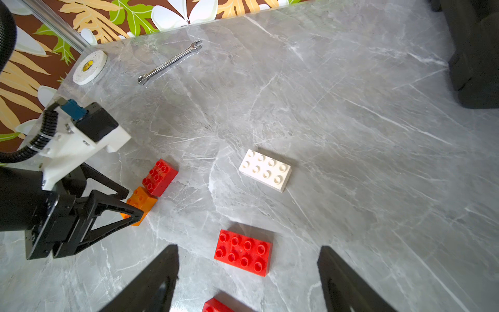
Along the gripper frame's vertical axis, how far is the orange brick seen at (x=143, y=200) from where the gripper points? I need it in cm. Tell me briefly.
You'd move 9.3 cm down.
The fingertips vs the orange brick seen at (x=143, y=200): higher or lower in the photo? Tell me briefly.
The fingertips are lower in the photo.
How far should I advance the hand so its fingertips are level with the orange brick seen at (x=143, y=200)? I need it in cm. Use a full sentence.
The approach depth from the fingertips to the orange brick seen at (x=143, y=200) is about 15.1 cm.
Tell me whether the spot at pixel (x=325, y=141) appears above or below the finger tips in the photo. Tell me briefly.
The spot at pixel (x=325, y=141) appears above the finger tips in the photo.
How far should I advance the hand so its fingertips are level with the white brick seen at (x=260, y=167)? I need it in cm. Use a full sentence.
The approach depth from the fingertips to the white brick seen at (x=260, y=167) is about 14.0 cm.
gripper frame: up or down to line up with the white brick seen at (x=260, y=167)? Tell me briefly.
Go down.
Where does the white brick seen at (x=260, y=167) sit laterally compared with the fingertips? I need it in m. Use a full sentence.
Laterally, the white brick seen at (x=260, y=167) lies away from the gripper tips by 0.015 m right.
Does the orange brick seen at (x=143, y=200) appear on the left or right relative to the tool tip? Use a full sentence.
The orange brick seen at (x=143, y=200) lies to the gripper's left.
